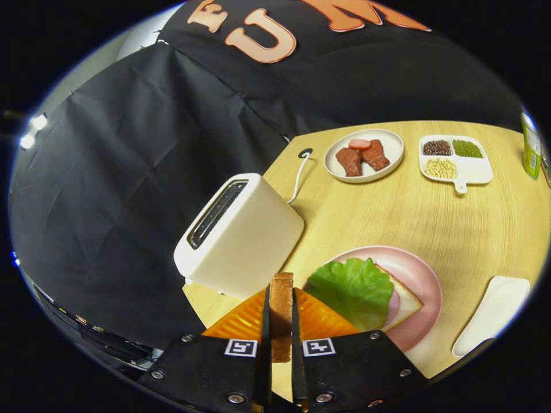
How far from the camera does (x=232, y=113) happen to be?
0.887 m

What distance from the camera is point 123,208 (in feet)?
2.126

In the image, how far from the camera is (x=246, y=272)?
286 mm

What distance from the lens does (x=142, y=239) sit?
0.714m

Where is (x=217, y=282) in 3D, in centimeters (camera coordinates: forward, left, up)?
(25.8, 9.1, -13.3)

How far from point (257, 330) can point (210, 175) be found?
0.934 meters

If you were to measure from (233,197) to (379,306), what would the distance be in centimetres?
27.3

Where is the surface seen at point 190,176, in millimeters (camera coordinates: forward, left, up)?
(848, 417, 172)

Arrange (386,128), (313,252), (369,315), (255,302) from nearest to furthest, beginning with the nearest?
1. (255,302)
2. (369,315)
3. (313,252)
4. (386,128)

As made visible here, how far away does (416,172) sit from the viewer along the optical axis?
0.292 m

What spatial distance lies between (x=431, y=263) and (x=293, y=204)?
1.122ft

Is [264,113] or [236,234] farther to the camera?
[264,113]

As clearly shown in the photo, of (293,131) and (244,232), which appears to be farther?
(293,131)

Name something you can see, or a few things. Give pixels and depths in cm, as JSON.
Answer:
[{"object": "white toaster", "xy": [239, 236], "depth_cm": 27.1}, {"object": "leafy greens", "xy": [350, 290], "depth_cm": 21.4}, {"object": "pink plate", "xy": [422, 275], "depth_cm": 16.3}, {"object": "bread slice", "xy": [281, 313], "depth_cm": 10.3}]

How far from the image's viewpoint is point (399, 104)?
1.488ft

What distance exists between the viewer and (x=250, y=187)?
0.282 meters

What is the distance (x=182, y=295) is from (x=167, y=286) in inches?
4.21

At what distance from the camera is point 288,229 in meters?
0.339
